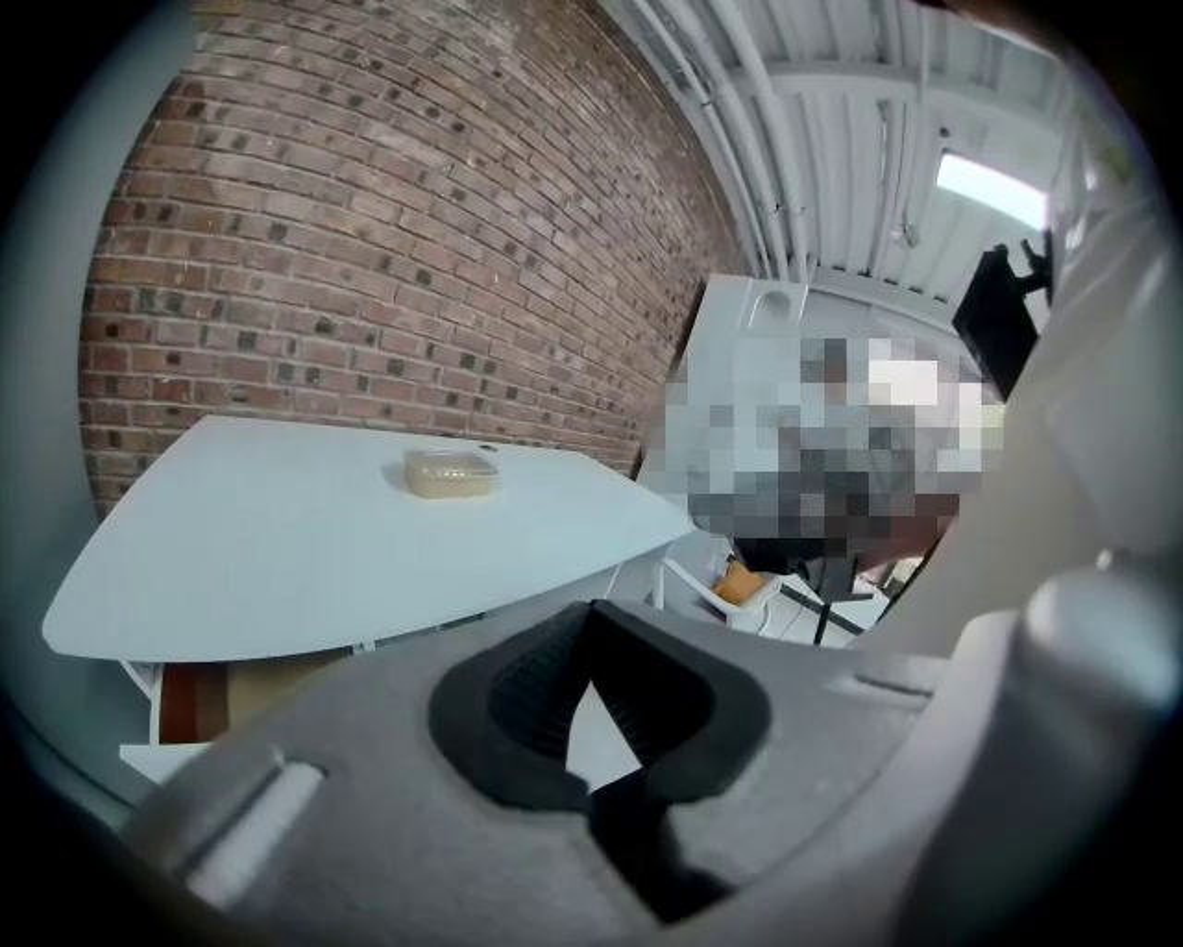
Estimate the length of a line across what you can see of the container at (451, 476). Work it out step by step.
Physical size ≈ 16.6 cm
Edges: (403, 473), (498, 473)
Size in pixels = 498 − 403 = 95 px
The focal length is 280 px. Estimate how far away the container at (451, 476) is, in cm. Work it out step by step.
Depth = focal length × physical size / size in pixels = 280 × 16.6 / 95 = 48.9 cm
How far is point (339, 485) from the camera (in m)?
0.35
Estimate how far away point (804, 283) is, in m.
1.74
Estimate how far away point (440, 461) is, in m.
0.48
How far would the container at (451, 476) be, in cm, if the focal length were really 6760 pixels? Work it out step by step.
Depth = focal length × physical size / size in pixels = 6760 × 16.6 / 95 = 1181.2 cm
